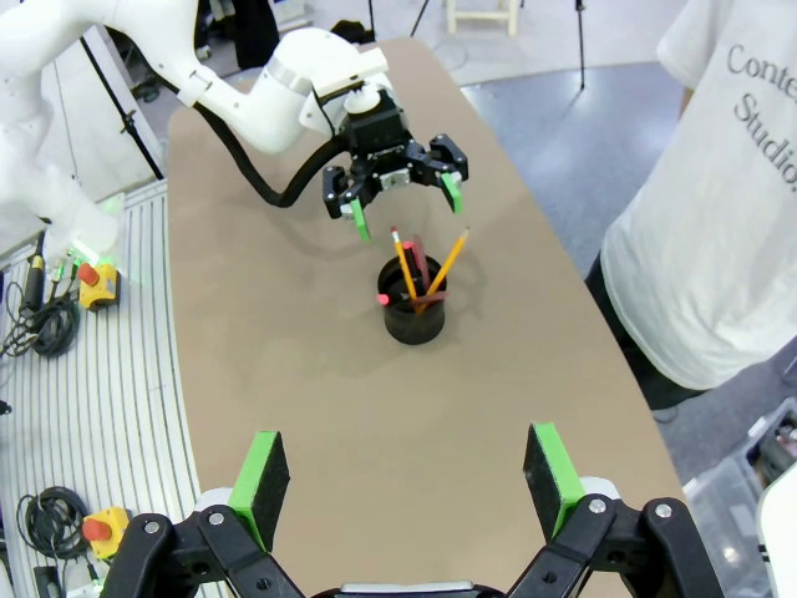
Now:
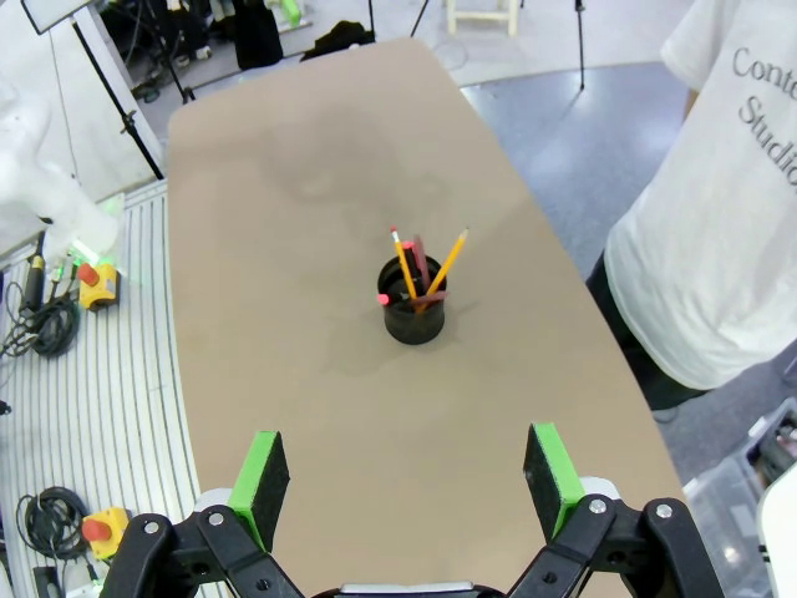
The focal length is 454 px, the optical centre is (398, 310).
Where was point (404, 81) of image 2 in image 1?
[404, 81]
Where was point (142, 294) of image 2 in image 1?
[142, 294]
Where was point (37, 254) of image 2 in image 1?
[37, 254]
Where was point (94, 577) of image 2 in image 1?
[94, 577]
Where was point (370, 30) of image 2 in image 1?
[370, 29]
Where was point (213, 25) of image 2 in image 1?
[213, 24]
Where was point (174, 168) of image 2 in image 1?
[174, 168]
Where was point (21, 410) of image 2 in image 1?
[22, 410]
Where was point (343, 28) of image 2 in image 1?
[343, 27]
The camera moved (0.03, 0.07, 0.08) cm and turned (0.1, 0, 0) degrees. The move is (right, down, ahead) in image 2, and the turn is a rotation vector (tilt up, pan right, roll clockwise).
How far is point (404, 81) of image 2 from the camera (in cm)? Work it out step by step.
In image 1: (404, 81)
Lens distortion: too large to triangulate
Depth by eye ≈ 85.1 cm
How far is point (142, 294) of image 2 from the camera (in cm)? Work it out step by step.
In image 1: (142, 294)
Lens distortion: too large to triangulate
Depth by eye ≈ 82.9 cm
